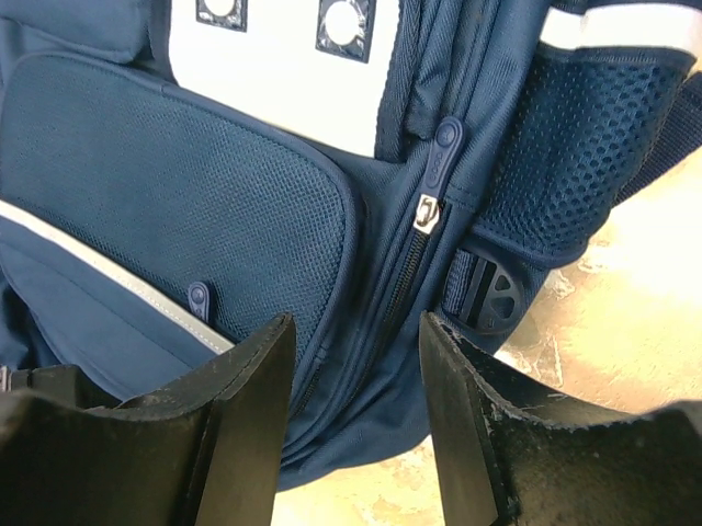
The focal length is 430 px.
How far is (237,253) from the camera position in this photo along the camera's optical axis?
20.4 cm

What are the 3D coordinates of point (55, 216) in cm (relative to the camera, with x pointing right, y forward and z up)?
(-18.1, 25.3, 3.2)

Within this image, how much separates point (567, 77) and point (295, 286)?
0.130 metres

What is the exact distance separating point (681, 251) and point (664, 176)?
31 millimetres

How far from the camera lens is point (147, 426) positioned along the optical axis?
0.047 m

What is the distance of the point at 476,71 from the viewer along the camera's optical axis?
153 millimetres

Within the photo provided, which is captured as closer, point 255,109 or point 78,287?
point 255,109

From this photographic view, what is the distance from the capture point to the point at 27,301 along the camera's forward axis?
0.269 m

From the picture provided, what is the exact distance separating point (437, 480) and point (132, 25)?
10.68 inches

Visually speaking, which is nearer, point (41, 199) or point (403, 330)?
point (403, 330)

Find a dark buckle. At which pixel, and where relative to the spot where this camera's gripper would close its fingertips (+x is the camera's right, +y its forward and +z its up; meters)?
[491,293], offset (0.049, 0.006, 0.010)

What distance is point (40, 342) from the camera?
0.280m

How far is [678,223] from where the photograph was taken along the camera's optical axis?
0.563 feet

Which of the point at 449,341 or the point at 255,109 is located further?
the point at 255,109

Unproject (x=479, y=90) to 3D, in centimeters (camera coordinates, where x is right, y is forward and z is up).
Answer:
(4.3, 15.5, 6.5)

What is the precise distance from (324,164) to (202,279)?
0.089 m

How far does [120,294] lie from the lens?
234 mm

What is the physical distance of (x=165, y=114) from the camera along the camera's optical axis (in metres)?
0.206
